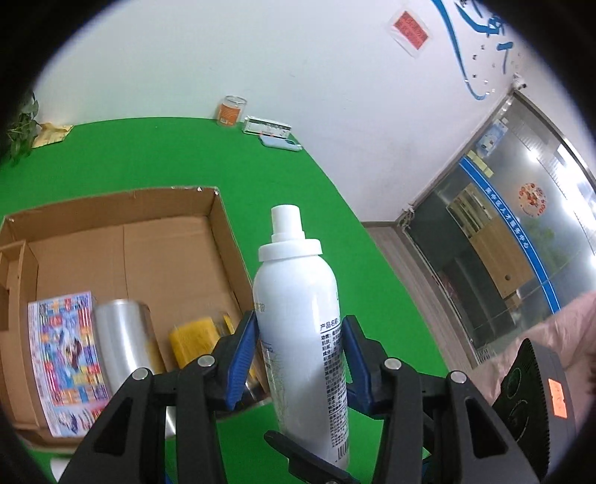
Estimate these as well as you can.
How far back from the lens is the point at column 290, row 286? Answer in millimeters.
That's 100 millimeters.
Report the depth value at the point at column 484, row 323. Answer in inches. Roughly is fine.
65 inches, roughly.
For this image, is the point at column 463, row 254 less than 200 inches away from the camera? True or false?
true
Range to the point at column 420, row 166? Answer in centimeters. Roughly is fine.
The camera is 159 centimeters from the point at column 420, row 166.
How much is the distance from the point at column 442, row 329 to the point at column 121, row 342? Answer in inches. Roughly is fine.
Around 91 inches, point to point.
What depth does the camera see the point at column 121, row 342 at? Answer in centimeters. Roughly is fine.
It's roughly 17 centimeters from the lens.
